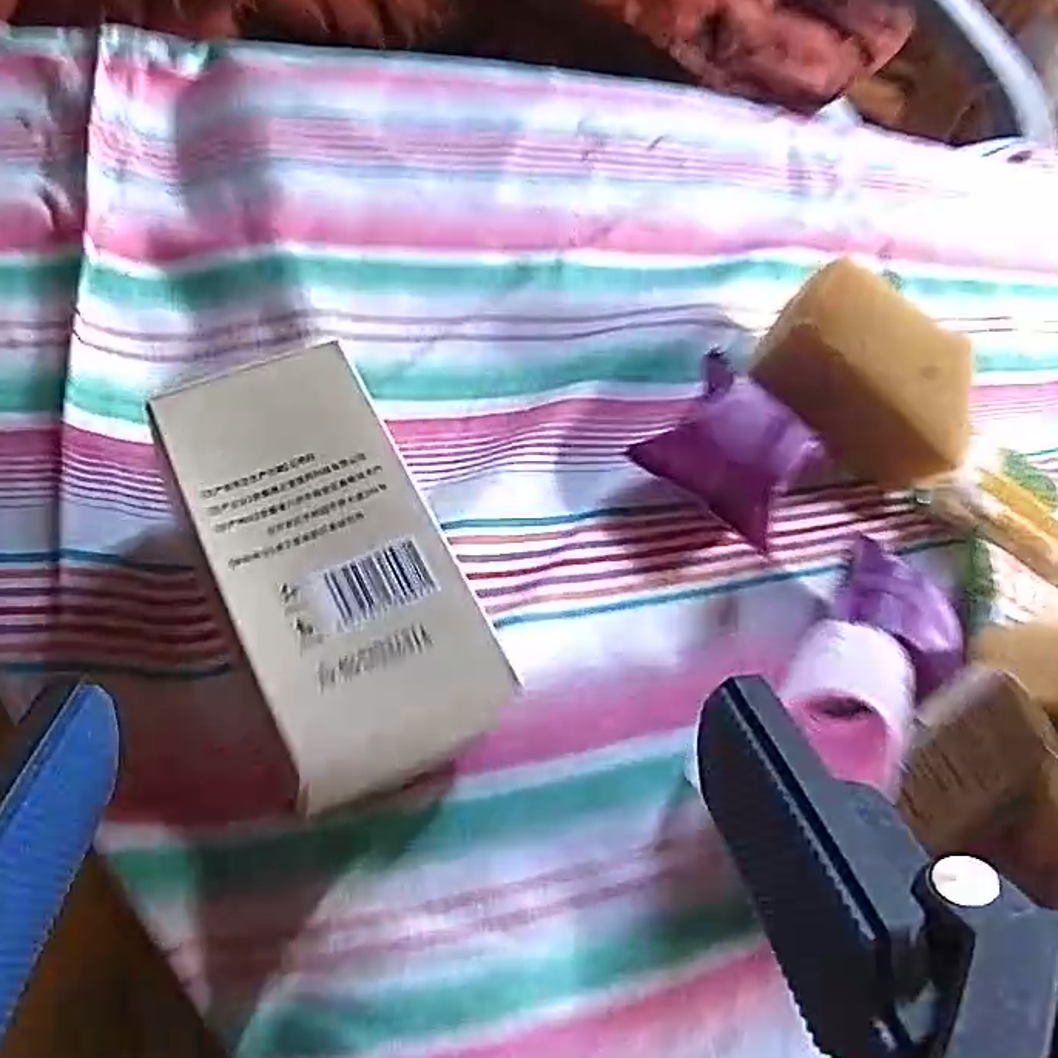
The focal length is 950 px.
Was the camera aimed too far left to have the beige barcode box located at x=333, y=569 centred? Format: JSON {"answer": "no"}
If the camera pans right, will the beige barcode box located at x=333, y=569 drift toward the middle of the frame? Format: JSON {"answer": "no"}
